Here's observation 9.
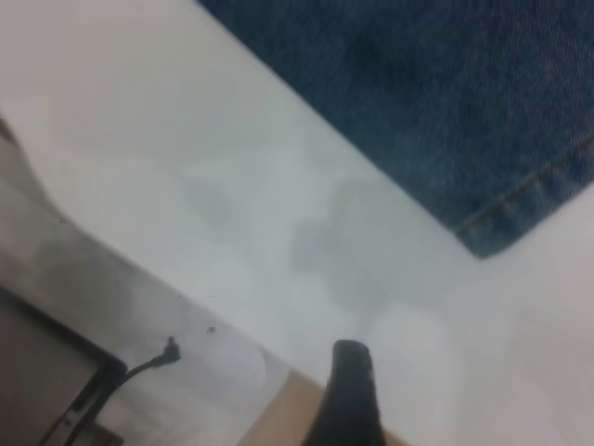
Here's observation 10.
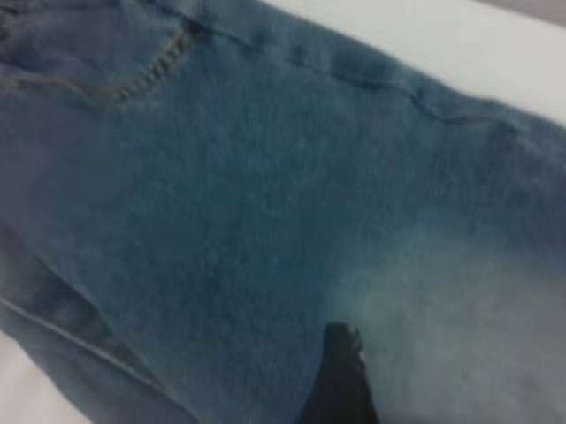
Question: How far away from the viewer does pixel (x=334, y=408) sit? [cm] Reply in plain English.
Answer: Close to 9 cm.

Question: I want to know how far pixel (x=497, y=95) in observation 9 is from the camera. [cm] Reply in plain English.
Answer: I'd estimate 20 cm.

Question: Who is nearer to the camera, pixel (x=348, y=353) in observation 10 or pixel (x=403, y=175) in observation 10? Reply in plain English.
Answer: Pixel (x=348, y=353) in observation 10, I think.

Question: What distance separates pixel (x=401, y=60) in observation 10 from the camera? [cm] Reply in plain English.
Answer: It's 29 cm away.

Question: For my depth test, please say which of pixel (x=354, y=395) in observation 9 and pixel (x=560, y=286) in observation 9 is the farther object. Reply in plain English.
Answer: Farther: pixel (x=560, y=286) in observation 9

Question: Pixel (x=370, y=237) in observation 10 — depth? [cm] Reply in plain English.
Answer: Around 25 cm.

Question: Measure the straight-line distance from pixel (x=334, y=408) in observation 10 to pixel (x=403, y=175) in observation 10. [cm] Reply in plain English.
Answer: I get 19 cm.

